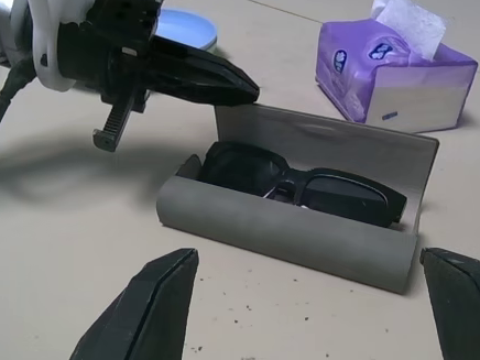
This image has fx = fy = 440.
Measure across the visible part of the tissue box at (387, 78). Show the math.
True span ≈ 14.1 cm
Edges: (318, 54), (462, 105)
Span in the image = √((462 - 318)² + (105 - 54)²) = 153 px
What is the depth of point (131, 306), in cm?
9.3
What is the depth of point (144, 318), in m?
0.090
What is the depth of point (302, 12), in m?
0.673
